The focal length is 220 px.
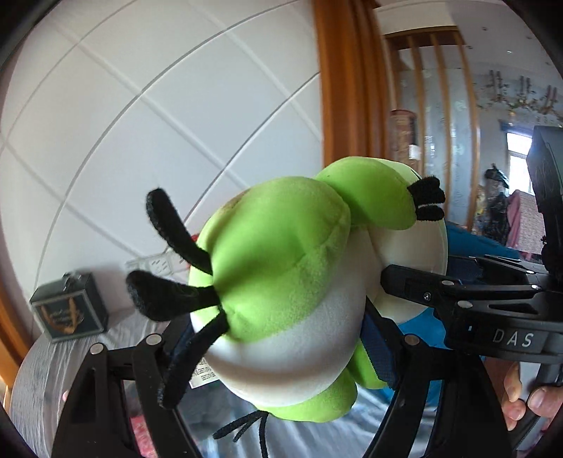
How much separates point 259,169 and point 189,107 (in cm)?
35.6

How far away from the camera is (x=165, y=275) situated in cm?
67.8

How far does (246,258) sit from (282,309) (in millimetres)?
24

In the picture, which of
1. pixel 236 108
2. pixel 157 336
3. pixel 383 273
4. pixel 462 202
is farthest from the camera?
pixel 462 202

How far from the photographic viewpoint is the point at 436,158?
3.900ft

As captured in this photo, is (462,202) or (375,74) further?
(462,202)

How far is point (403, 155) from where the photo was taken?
1140 mm

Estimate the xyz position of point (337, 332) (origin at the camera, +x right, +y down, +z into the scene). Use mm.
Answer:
(25, 42, 86)

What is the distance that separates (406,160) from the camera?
3.752ft

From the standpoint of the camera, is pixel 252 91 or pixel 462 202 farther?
pixel 462 202

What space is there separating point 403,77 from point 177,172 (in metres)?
1.75

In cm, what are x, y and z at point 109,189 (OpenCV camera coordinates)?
(-52.8, -15.1, 50.3)

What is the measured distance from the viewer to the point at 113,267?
1.841 feet

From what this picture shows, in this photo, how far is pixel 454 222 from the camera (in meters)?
1.18

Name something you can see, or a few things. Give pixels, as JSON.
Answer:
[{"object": "grey striped tablecloth", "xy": [42, 381]}, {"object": "dark gift box", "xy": [68, 307]}]

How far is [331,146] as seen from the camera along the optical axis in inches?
32.62

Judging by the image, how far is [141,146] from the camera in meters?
0.53

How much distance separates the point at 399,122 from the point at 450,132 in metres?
0.42
